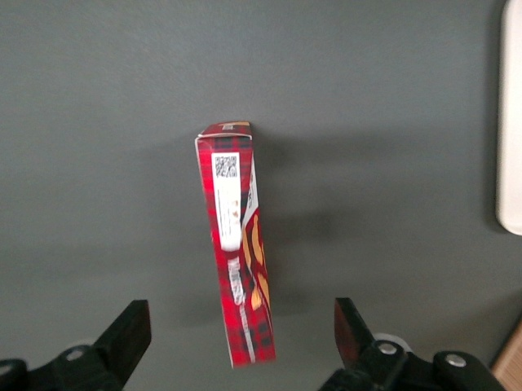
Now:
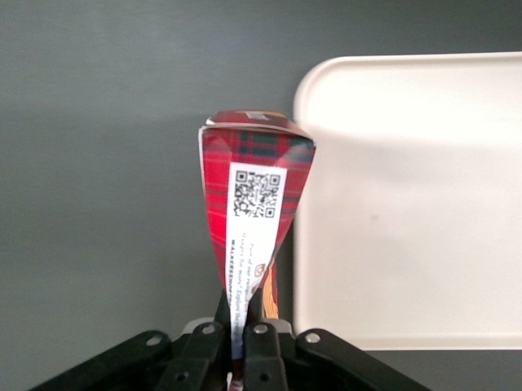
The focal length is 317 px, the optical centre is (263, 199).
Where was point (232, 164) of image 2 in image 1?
moved
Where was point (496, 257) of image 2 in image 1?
out of view
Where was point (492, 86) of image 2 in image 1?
out of view
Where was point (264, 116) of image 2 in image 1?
moved
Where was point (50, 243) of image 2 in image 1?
[288, 185]
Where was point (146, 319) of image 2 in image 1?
[367, 240]
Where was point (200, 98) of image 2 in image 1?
[417, 32]
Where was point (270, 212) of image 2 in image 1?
moved
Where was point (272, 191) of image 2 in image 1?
moved
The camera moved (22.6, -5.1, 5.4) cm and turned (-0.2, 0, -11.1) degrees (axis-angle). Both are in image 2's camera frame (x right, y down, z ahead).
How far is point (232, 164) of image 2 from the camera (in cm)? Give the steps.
Same point in image 1: it moved, so can't triangulate
Depth by eye ≈ 10.7 cm
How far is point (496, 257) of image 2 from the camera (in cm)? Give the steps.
Same point in image 1: out of view, so can't triangulate
Depth by eye ≈ 28.4 cm
